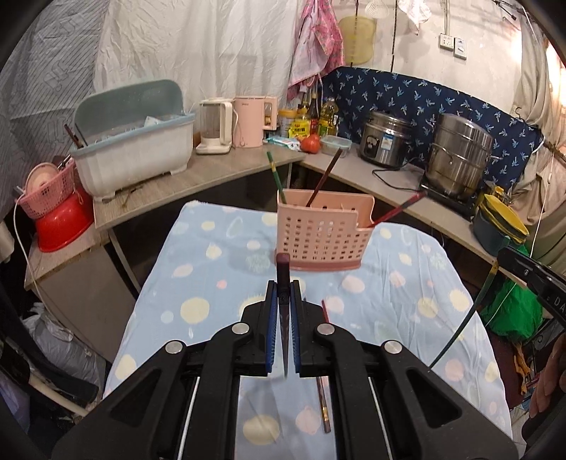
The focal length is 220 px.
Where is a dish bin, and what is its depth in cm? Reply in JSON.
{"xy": [323, 237], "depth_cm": 38.8}
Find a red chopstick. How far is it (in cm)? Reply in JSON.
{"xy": [417, 197], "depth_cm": 30.6}
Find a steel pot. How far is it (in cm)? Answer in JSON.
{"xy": [388, 136], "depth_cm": 85.4}
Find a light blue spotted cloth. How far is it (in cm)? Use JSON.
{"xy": [215, 267], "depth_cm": 41.4}
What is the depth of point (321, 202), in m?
0.416
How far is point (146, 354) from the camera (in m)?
0.245
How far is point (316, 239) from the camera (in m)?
0.391
